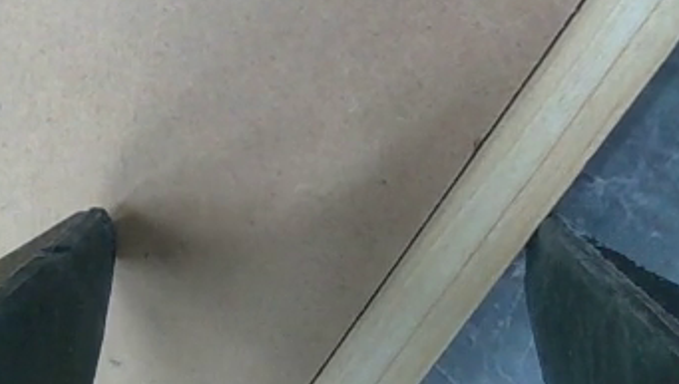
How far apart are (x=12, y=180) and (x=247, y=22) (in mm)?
57

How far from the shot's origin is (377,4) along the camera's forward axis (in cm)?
14.6

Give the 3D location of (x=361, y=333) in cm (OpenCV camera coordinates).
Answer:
(0.4, 2.6, 16.4)

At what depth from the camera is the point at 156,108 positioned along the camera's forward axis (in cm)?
15.8

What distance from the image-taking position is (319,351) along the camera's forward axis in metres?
0.167

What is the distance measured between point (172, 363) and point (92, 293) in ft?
0.127

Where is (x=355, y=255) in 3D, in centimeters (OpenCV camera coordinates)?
(0.3, 1.1, 16.0)

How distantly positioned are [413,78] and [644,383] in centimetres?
6.9

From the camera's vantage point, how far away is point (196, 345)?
171 millimetres

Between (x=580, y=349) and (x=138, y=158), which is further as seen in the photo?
(x=138, y=158)

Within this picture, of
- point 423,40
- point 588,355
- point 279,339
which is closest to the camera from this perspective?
point 588,355

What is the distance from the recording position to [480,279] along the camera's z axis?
0.157m

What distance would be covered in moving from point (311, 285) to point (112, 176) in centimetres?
4.3

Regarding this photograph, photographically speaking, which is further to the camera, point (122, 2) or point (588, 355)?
point (122, 2)

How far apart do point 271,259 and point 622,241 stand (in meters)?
0.063

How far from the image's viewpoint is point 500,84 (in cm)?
14.6

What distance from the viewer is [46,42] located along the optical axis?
157mm

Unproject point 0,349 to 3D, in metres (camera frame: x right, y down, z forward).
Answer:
(-0.039, 0.018, 0.100)

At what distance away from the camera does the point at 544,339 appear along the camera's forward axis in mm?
139

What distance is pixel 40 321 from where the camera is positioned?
0.114 metres

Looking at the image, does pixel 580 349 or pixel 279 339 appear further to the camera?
pixel 279 339

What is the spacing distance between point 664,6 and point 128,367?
0.396ft

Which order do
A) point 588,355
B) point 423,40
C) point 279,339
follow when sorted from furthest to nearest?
point 279,339, point 423,40, point 588,355
